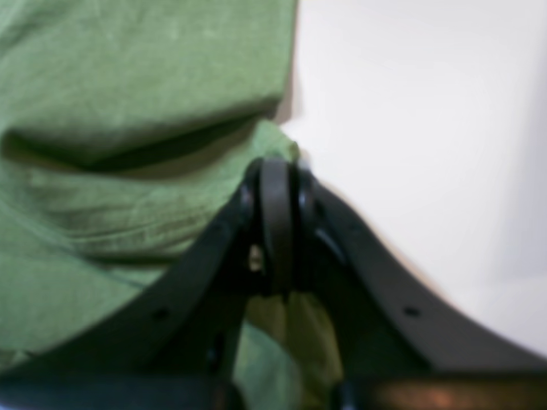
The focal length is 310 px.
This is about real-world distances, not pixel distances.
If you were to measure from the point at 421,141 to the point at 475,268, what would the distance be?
0.155 ft

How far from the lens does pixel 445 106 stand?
10.7 centimetres

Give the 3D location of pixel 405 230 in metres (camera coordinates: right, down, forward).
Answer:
(0.046, 0.009, 0.106)

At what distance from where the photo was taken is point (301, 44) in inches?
4.62

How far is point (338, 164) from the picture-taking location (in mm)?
112

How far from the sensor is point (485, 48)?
0.107 m

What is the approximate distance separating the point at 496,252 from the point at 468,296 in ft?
0.058

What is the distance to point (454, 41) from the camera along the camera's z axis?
0.109 metres

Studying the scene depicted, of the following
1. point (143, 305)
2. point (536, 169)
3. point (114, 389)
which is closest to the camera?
point (114, 389)

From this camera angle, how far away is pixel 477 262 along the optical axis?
102 mm

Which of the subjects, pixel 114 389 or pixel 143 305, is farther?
pixel 143 305

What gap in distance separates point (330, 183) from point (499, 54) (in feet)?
0.248

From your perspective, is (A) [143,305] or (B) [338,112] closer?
(A) [143,305]

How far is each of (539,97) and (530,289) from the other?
66 millimetres

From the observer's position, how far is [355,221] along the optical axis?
0.084 m

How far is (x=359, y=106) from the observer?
11.2 centimetres

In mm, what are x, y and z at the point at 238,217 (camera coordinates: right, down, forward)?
(-10, 4, 91)

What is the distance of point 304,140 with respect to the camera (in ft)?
0.374

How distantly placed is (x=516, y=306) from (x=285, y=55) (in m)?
0.119

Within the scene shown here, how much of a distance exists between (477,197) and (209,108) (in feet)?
0.328

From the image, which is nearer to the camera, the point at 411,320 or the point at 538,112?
the point at 411,320

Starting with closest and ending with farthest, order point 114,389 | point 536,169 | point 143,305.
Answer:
point 114,389 → point 143,305 → point 536,169

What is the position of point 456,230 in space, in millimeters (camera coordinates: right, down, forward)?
(63, 9, 104)
